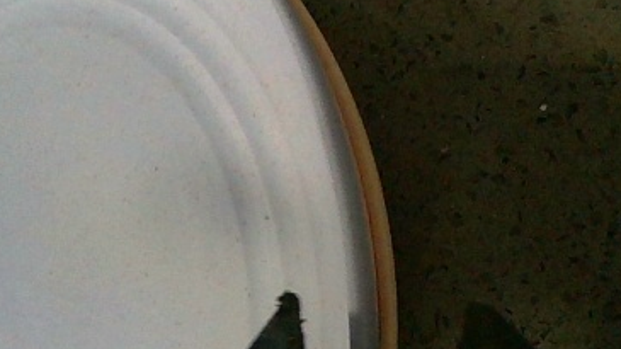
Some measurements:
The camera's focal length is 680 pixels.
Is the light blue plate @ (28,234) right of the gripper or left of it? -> Left.
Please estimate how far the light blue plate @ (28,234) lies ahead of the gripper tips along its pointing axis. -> 6.3 cm.
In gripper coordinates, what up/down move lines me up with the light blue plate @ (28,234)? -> Down: 2.9 cm.
